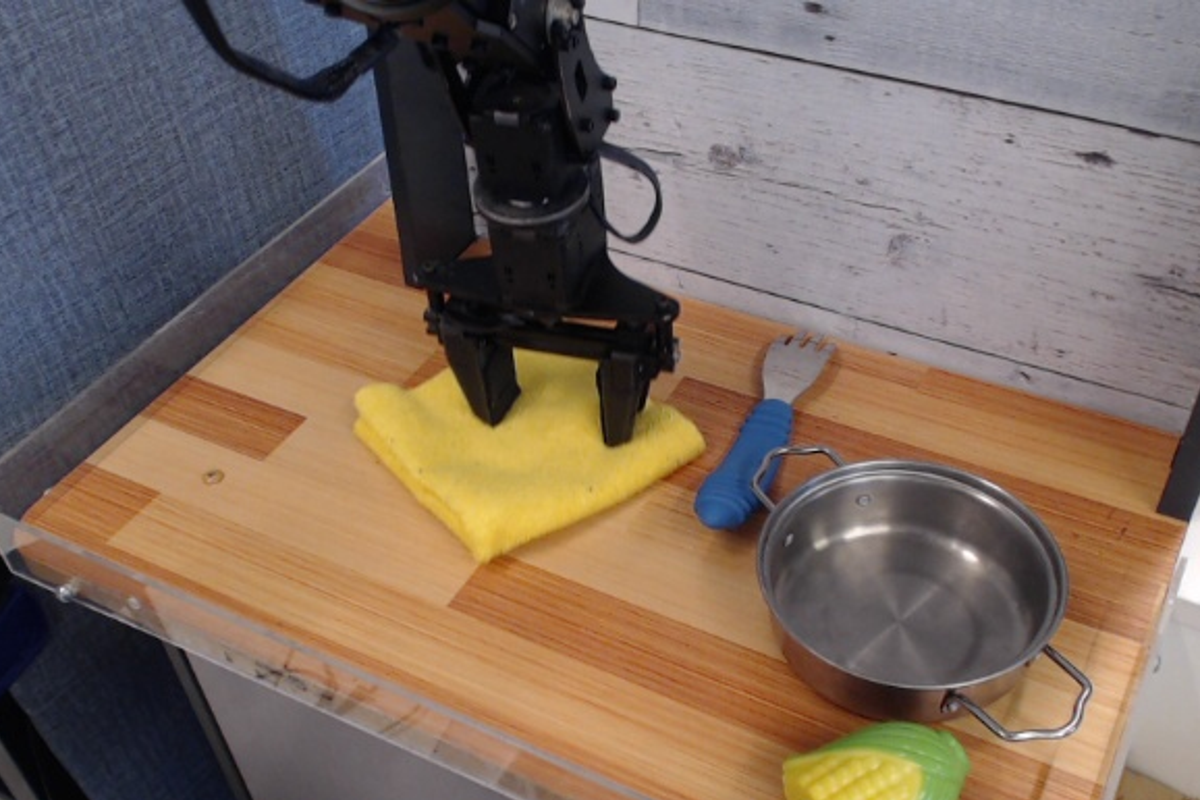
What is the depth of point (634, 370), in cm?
47.1
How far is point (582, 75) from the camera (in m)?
0.41
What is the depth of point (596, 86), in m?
0.42
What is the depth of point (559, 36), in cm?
38.0
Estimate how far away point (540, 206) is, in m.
0.43
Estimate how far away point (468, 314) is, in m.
0.49
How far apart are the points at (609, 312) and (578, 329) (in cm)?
2.6
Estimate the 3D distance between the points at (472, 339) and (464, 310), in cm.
1.2
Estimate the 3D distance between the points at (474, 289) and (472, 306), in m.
0.01
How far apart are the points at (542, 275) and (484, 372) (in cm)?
6.3
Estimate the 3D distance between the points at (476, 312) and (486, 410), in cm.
4.3
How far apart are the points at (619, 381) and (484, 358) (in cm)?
5.9
